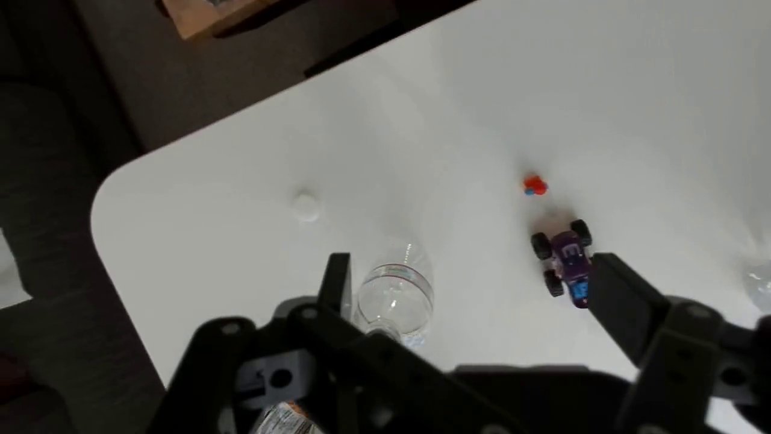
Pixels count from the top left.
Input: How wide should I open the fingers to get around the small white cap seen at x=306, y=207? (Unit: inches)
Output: Around 1.2 inches, I'd say.
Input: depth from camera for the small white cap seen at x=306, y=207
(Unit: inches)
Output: 18.6 inches from the camera.
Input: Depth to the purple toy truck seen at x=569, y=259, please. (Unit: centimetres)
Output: Around 41.0 centimetres.
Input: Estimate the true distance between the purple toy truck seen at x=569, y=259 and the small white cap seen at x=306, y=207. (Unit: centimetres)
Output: It comes to 26.8 centimetres.
